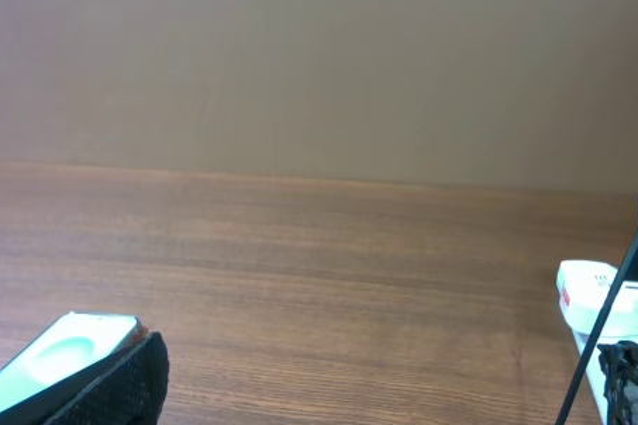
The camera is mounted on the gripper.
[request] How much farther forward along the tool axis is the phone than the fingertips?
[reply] 19.9 centimetres.
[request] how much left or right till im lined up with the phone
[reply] Left 23.6 centimetres.
